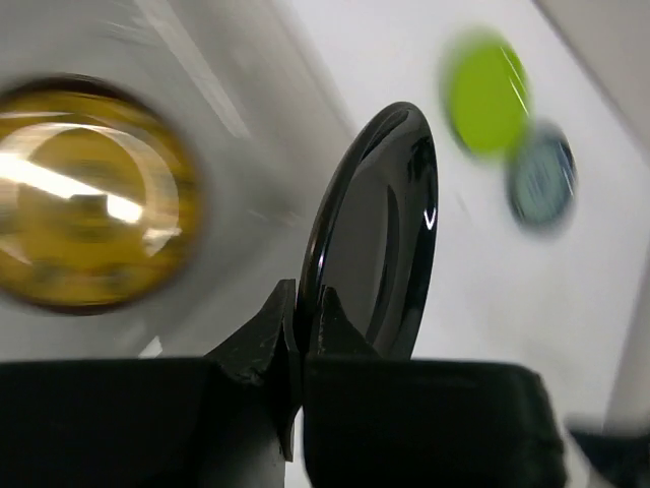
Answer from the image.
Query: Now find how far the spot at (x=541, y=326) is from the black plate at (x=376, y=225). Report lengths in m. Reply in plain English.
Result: Roughly 0.540 meters.
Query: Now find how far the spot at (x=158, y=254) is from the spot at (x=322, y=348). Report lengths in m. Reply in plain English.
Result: Roughly 0.232 meters.
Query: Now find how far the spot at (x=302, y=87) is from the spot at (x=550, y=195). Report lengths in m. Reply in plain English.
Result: Roughly 0.426 meters.
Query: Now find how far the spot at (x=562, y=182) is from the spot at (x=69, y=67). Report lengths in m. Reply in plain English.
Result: Roughly 0.629 meters.
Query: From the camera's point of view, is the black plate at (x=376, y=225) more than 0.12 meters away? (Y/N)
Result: Y.
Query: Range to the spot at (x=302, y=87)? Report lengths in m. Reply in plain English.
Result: 0.376 meters.
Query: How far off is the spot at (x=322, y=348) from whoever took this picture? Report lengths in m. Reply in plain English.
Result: Maybe 0.086 meters.
